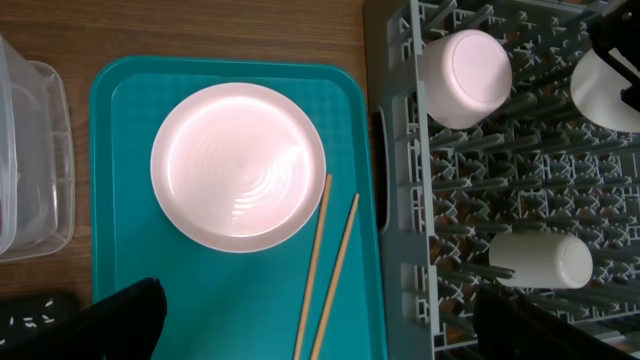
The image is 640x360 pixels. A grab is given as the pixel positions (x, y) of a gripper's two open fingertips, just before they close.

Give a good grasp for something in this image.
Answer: [[450, 335], [463, 306]]

